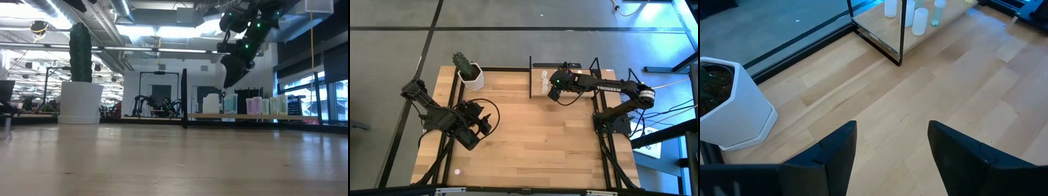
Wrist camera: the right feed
fingertip-to-white plant pot at x=732, y=103 distance: 28.5 cm
